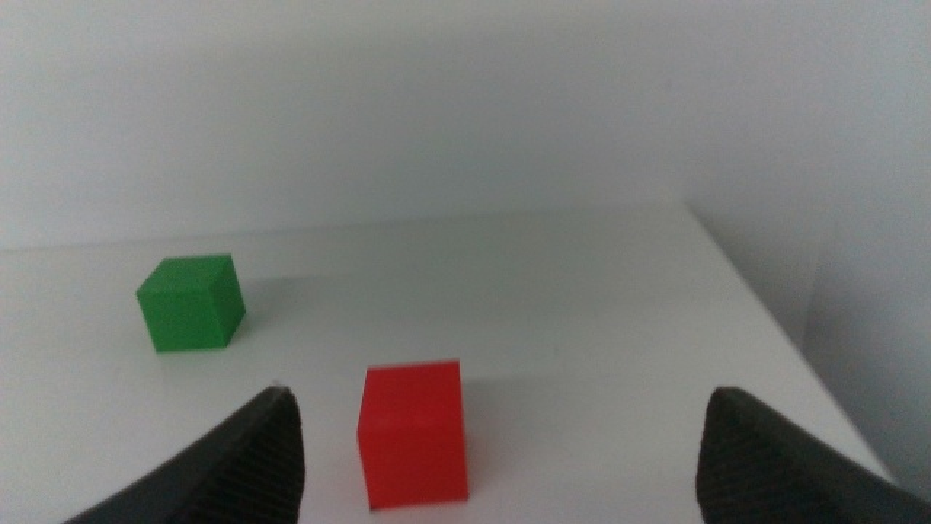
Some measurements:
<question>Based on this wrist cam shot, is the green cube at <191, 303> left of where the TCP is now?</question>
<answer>yes</answer>
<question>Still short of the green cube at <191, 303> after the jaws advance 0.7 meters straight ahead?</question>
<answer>no</answer>
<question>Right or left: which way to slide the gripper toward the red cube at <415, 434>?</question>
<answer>left</answer>
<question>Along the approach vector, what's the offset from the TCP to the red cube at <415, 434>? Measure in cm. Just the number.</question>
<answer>15.8</answer>
